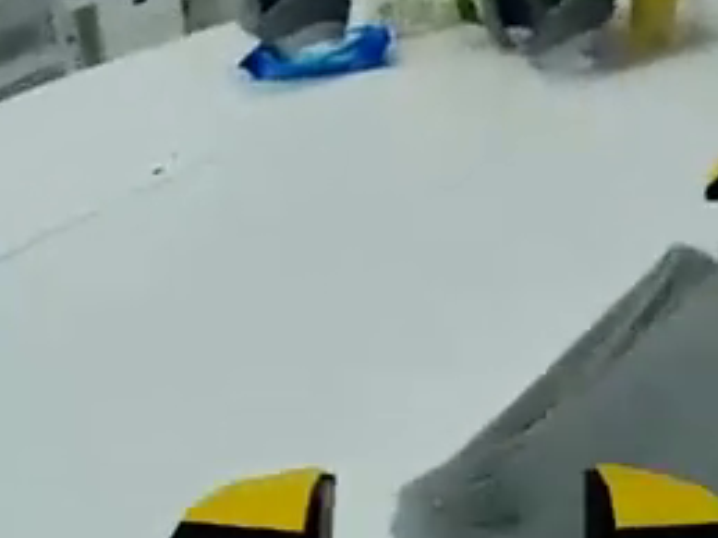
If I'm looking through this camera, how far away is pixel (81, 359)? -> I'd say 28.2 centimeters.
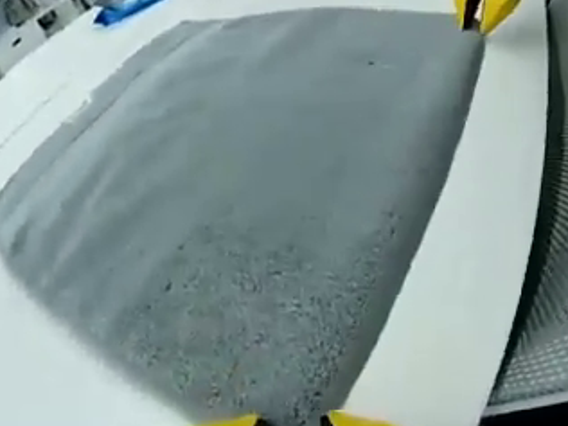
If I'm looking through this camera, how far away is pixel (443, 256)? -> I'd say 15.0 centimeters.
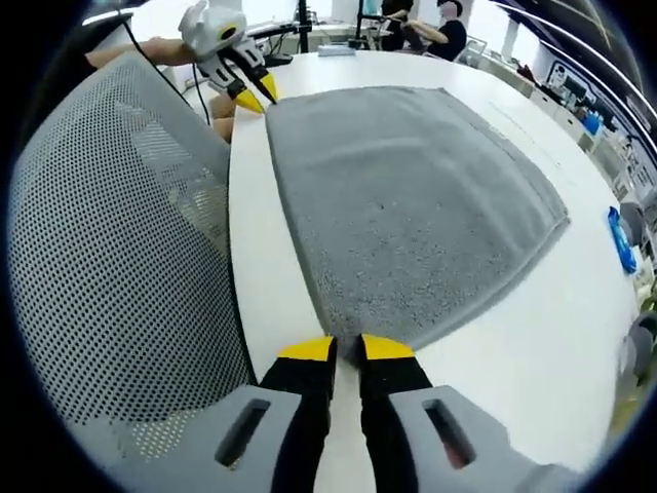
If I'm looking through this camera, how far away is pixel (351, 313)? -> I'd say 13.4 centimeters.
